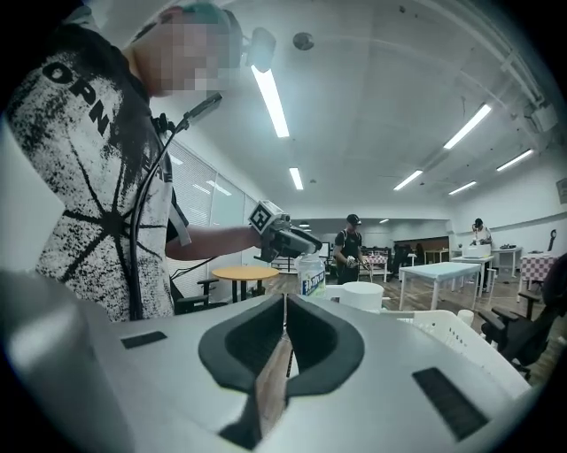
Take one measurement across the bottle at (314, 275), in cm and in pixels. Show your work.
Actual size ≈ 5.7 cm
Edge pixels: (298, 277), (324, 274)
Apparent size = sqrt((324 - 298)^2 + (277 - 274)^2) = 26 px
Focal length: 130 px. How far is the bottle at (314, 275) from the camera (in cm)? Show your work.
Depth = focal length * actual size / apparent size = 130 * 5.7 / 26 = 28.5 cm
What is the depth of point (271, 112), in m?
1.49
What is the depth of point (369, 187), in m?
4.55
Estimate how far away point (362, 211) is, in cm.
458.9
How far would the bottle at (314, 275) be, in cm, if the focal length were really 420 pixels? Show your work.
Depth = focal length * actual size / apparent size = 420 * 5.7 / 26 = 92.1 cm
